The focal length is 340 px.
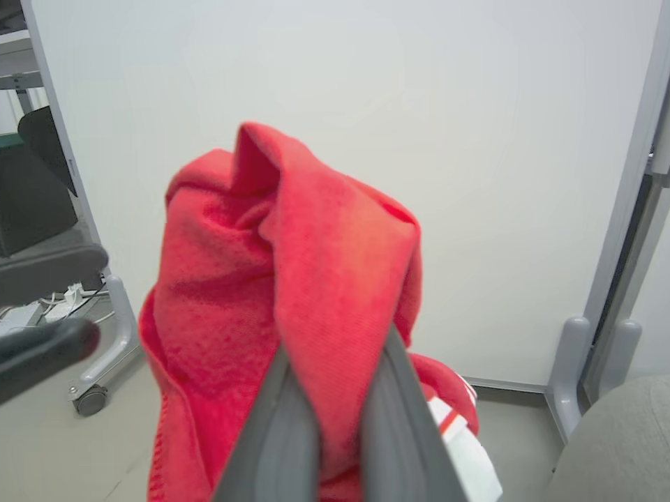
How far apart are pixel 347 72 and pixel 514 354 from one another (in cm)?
57.8

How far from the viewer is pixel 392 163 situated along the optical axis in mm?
544

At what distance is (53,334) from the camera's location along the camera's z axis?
0.11 m

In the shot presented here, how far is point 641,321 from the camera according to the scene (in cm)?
55.3

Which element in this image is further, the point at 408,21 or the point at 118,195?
the point at 118,195

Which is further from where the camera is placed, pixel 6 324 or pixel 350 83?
pixel 6 324

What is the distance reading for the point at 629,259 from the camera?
0.52 m

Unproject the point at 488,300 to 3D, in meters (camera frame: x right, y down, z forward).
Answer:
(0.272, 0.088, 0.602)

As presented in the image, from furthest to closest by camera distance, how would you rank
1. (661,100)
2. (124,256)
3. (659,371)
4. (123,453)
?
(124,256) > (123,453) > (659,371) > (661,100)

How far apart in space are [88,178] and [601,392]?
3.591 ft

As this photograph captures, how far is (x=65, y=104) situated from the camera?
645mm

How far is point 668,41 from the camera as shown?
1.286 ft

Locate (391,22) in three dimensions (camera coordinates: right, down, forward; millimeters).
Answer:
(78, -316, 463)

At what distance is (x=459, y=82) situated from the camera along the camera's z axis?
473mm

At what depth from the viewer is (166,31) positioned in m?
0.54

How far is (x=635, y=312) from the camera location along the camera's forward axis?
0.55 metres

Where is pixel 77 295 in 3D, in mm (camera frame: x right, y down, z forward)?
(-845, 147, 1120)

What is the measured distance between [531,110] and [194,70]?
52.4cm

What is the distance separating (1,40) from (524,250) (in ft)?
3.74

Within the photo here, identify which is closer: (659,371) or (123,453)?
(659,371)

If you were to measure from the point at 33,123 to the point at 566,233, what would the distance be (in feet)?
5.75

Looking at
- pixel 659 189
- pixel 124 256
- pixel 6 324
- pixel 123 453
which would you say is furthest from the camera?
pixel 6 324

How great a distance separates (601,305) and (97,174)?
0.98 metres
